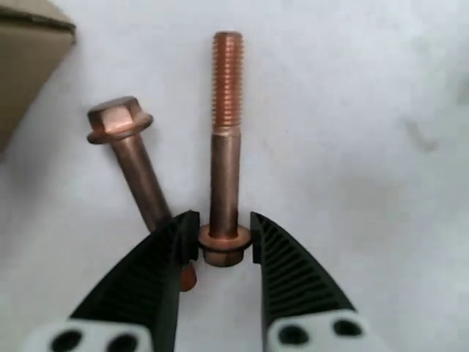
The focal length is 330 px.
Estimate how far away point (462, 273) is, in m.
0.14
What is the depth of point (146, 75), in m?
0.12
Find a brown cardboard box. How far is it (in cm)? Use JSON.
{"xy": [37, 33], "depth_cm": 9.3}
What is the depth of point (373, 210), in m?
0.13
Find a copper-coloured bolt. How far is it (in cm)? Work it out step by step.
Position in the image: (223, 240)
Edge pixels: (224, 31), (224, 265)
Apparent size = 265 - 31 = 234 px
True size ≈ 8.0 cm
Depth = focal length * true size / apparent size = 330 * 8.0 / 234 = 11.3 cm
